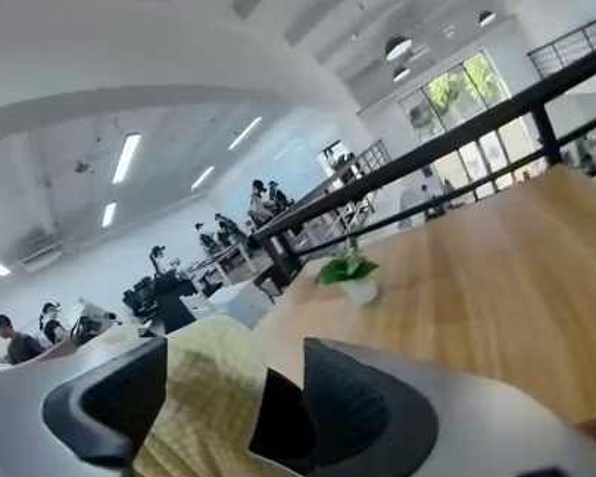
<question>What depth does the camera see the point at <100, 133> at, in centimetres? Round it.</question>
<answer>252 centimetres</answer>
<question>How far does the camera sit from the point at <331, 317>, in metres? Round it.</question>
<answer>0.69 metres</answer>
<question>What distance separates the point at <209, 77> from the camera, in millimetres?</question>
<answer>1452 millimetres</answer>
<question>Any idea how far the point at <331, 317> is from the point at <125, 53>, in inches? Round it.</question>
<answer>73 inches</answer>
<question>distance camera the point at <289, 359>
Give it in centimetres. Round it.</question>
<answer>59 centimetres</answer>
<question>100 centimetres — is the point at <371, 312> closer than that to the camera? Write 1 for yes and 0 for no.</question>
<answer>1</answer>
